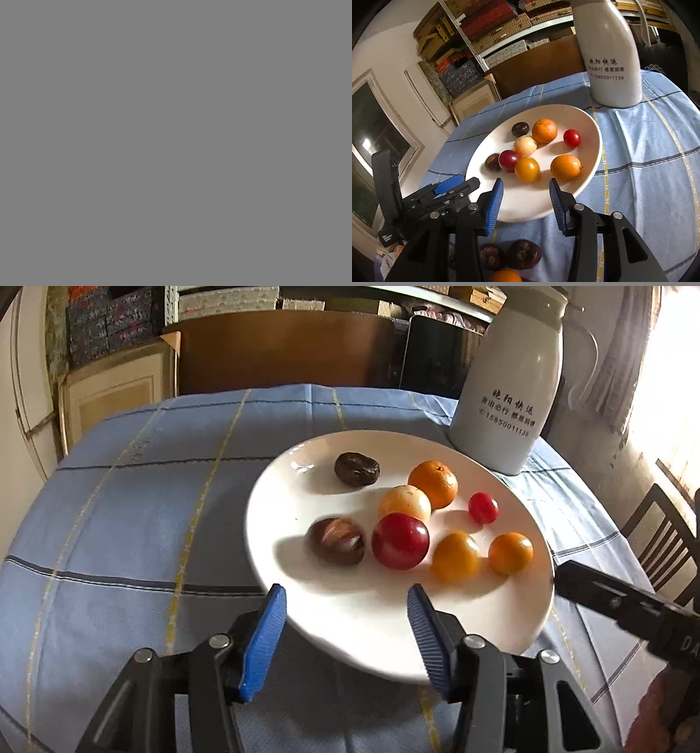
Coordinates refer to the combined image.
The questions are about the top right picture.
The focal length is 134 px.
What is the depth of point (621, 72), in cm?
17.9
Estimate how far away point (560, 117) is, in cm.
27.0
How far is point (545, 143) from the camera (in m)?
0.254
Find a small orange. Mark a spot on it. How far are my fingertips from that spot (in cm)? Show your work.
Where the fingertips would meet: pixel (527, 184), depth ~ 12.9 cm
Small orange: pixel (527, 169), depth ~ 18.9 cm
Forward = object depth - fingertip depth = 18.9 - 12.9 = 6.0 cm
Right of the fingertips ~ 0.0 cm
Down from the fingertips ~ -0.5 cm
Straight-line distance = sqrt(forward**2 + right**2 + down**2) = sqrt(6.0**2 + 0.0**2 + (-0.5)**2) = 6.0 cm
